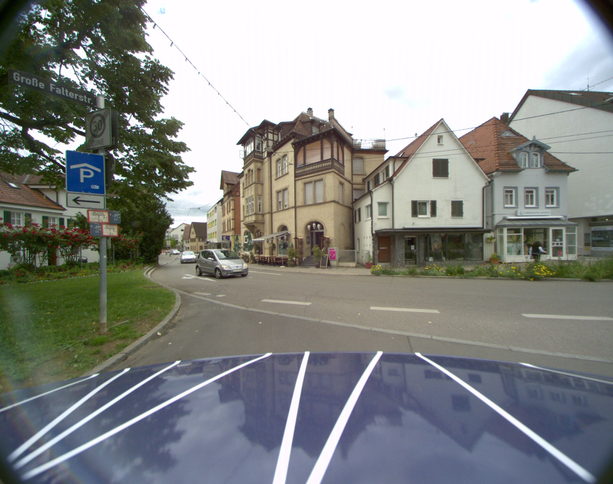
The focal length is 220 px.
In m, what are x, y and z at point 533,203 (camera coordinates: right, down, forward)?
(16.21, -2.94, 15.48)

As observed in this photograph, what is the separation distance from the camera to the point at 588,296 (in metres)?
6.58

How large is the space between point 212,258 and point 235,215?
1025 inches

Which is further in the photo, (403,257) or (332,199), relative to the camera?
(332,199)

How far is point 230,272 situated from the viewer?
1112 centimetres

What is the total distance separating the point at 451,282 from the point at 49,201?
32.8 meters

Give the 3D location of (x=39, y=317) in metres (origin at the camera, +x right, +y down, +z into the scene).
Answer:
(-5.64, 1.54, 4.52)

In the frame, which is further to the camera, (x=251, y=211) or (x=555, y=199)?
(x=251, y=211)

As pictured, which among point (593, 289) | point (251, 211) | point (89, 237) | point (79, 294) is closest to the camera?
point (79, 294)

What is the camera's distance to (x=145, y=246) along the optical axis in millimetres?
19068

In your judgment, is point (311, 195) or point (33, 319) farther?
point (311, 195)

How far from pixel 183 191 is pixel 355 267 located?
39.6 feet

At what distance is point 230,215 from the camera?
37579 mm

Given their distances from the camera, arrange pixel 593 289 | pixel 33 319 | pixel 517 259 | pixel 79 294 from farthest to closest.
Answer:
pixel 517 259, pixel 593 289, pixel 79 294, pixel 33 319

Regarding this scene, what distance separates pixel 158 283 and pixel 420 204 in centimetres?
1677

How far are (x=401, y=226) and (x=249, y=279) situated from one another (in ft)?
34.5

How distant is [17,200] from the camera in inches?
686

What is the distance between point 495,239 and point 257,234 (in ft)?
71.5

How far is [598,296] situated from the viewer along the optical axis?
6530mm

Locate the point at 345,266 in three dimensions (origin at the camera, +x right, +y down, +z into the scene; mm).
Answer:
(2875, 1698, 16533)

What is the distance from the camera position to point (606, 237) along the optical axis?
1616cm

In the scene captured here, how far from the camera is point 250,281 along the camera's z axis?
35.8ft

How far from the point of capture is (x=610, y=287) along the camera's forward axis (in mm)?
8113
